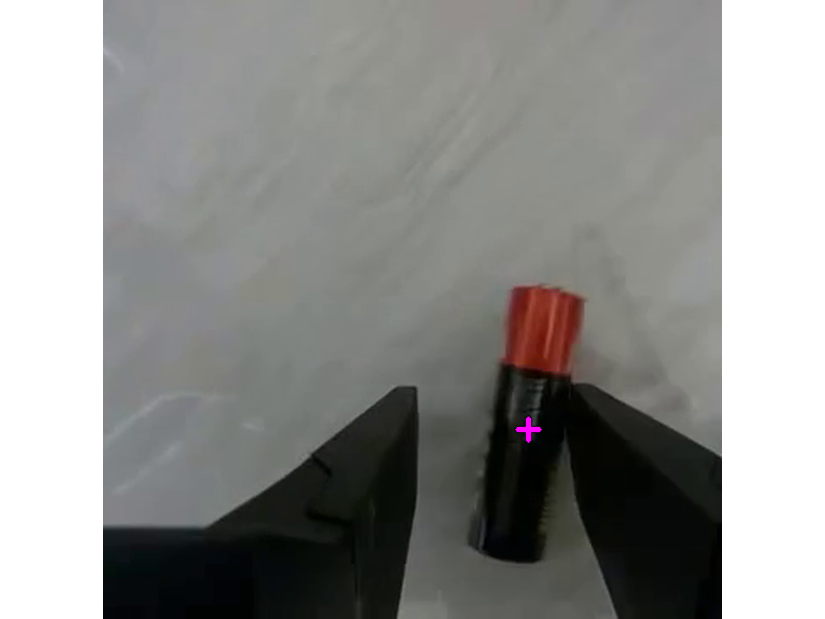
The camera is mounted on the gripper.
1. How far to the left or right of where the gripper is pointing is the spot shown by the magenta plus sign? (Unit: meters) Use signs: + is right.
0.006
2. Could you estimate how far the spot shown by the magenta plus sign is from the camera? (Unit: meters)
0.099
